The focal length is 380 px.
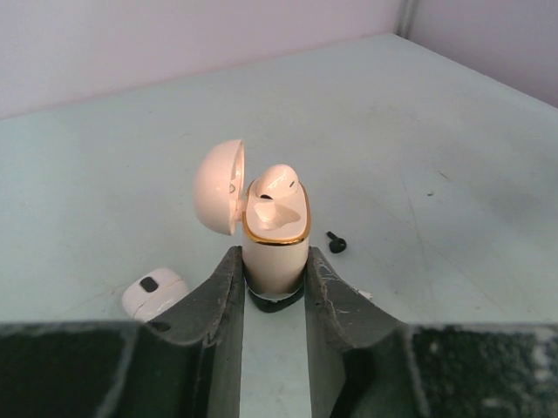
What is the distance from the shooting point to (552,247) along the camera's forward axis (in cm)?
40.3

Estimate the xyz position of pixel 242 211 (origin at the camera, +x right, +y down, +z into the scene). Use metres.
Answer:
(-0.012, 0.001, 0.121)

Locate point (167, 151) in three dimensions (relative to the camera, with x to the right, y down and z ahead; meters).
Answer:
(-0.153, -0.080, 0.518)

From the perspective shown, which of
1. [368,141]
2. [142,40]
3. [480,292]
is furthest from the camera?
[142,40]

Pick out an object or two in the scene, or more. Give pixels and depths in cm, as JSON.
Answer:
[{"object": "closed white case", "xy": [155, 292], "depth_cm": 32.7}, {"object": "open white charging case", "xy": [275, 248], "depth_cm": 11.4}, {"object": "black earbud", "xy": [336, 241], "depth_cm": 39.2}]

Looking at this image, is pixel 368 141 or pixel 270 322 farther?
pixel 368 141

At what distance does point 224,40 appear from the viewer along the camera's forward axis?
68.6cm

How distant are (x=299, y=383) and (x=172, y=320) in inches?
9.80

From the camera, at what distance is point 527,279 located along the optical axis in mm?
372

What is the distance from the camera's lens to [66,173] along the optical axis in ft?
1.571

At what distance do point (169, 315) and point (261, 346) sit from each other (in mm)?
253

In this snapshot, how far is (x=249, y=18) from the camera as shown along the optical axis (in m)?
0.686

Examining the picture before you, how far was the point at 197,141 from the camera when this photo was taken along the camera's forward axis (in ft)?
1.758

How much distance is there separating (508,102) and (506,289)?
16.71 inches

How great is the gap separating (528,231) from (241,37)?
569 millimetres

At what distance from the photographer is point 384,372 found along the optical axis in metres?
0.047

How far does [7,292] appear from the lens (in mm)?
351

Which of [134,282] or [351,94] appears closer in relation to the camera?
[134,282]
